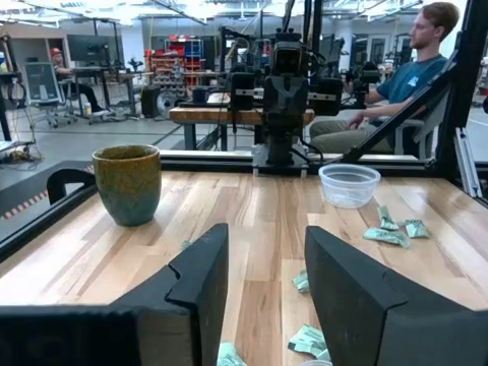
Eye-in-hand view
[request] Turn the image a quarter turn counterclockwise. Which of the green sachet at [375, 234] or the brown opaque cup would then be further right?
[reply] The green sachet.
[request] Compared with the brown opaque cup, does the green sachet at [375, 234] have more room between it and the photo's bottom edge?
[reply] No.
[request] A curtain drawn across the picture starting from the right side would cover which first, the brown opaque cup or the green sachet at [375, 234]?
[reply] The green sachet.
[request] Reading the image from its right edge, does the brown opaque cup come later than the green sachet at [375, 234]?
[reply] Yes.
